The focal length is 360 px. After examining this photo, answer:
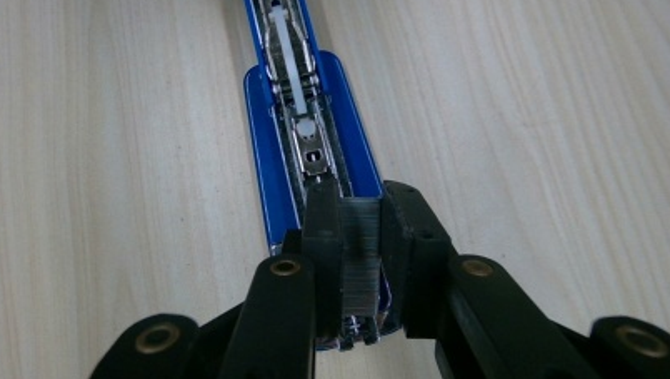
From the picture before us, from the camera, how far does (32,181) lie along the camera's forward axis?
172mm

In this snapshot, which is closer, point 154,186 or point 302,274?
point 302,274

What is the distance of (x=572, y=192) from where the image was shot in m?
0.18

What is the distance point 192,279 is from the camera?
16.7 centimetres

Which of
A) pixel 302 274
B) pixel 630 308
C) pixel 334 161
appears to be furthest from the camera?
pixel 630 308

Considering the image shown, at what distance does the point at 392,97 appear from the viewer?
0.18 meters

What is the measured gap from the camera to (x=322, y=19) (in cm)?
18.7

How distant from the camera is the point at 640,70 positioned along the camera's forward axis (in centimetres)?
18.6

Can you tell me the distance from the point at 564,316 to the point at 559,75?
11.8cm

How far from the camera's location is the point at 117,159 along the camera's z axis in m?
0.17

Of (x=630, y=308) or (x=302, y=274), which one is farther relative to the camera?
(x=630, y=308)

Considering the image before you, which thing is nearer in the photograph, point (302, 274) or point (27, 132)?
point (302, 274)

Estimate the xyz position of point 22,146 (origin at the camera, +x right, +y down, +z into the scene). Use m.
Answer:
(-0.154, -0.021, 0.175)

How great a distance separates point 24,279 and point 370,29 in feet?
0.68

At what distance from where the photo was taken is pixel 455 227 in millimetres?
173

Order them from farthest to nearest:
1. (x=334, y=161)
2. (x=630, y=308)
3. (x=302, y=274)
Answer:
(x=630, y=308) > (x=334, y=161) > (x=302, y=274)

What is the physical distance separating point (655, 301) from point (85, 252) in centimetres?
26.7

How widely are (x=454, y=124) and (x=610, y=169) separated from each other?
0.08m

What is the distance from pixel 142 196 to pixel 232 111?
0.06m

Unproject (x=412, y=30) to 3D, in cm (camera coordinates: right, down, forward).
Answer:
(4.0, -8.2, 18.7)

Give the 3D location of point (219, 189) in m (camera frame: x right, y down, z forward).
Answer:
(-0.056, 0.000, 0.173)

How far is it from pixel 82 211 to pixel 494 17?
0.23 m

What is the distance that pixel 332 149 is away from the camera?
0.15m
